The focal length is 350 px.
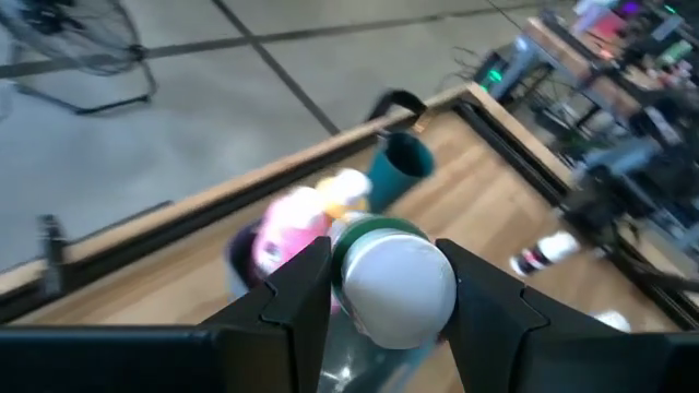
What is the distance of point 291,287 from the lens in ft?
0.238

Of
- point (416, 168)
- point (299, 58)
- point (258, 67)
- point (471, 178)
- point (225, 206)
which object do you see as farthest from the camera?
point (299, 58)

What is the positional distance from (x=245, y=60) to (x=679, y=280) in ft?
6.593

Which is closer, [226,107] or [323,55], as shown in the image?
[226,107]

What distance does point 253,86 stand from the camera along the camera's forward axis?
1870mm

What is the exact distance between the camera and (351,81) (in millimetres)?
2254

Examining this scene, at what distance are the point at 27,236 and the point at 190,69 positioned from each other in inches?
41.00

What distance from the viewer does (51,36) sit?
1.200 m

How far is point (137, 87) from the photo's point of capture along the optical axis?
5.108 ft

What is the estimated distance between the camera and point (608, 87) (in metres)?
1.461

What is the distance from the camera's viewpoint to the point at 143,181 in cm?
133.0

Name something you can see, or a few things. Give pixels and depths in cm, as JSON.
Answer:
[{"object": "small white-capped green paint bottle", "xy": [394, 286], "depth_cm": 7.9}]

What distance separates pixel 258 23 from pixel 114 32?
1139mm

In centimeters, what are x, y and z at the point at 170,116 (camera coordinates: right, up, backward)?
(-79.6, 36.6, -154.8)

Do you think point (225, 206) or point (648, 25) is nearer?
point (225, 206)

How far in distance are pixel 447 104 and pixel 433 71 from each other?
7.356ft

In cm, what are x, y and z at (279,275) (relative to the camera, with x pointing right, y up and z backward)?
(-1.6, -1.7, -7.8)

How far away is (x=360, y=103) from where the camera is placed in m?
2.152
